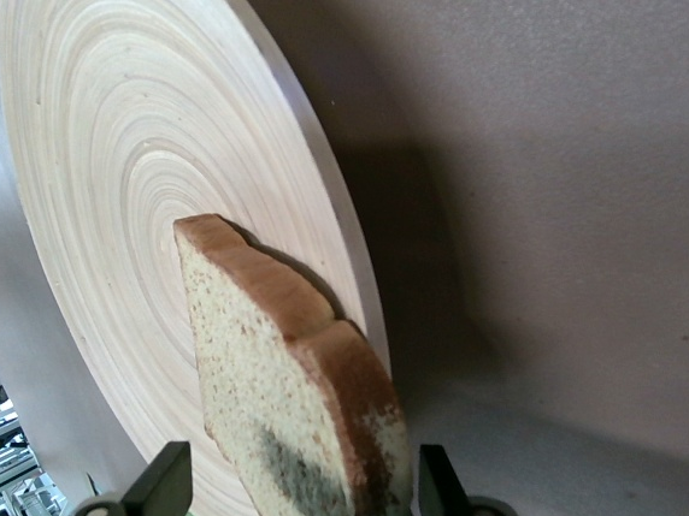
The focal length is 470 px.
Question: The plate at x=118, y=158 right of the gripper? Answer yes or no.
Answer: No

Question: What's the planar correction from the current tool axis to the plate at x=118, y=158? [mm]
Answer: Left by 102 mm, then up by 119 mm

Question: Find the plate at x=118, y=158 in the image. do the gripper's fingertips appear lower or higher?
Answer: Lower

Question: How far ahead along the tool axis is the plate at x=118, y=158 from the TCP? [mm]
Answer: 90 mm

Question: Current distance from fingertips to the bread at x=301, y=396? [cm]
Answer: 5.3 cm

